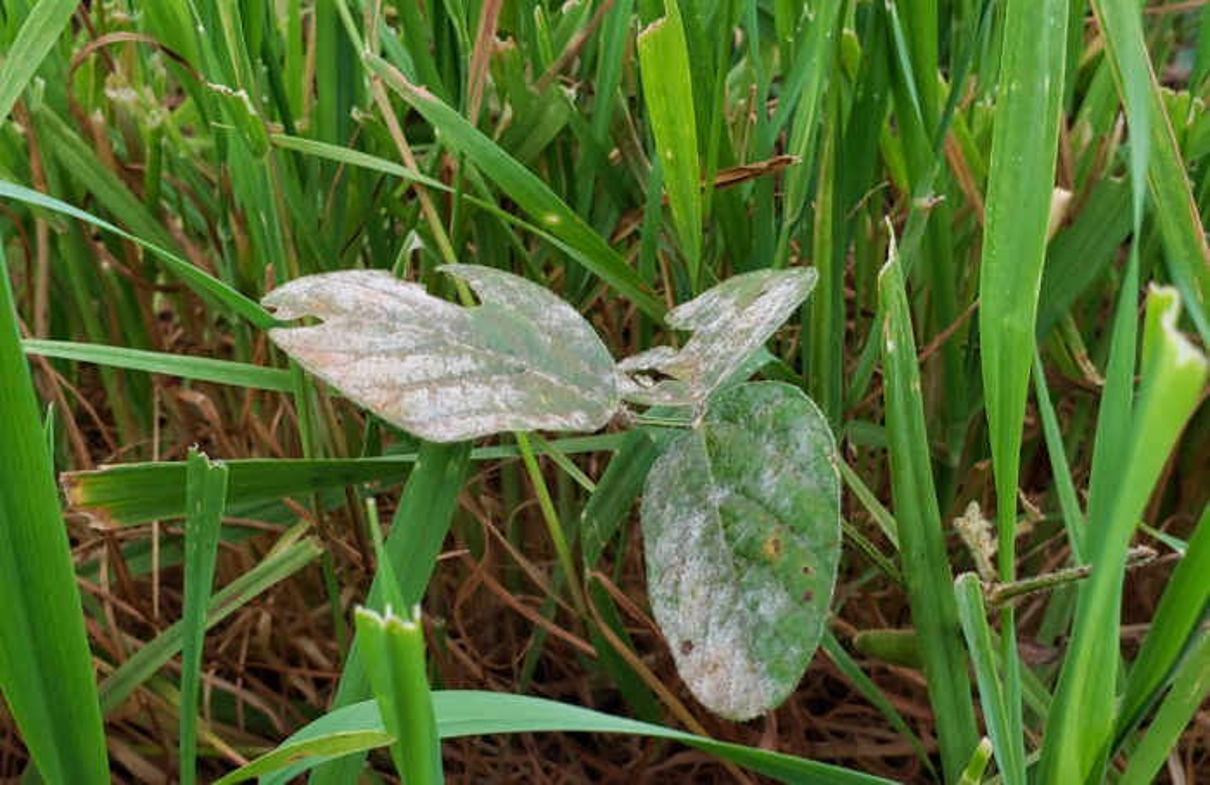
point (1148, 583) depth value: 0.431 m.
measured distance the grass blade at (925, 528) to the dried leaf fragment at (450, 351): 0.088 m.
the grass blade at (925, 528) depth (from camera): 0.327 m.
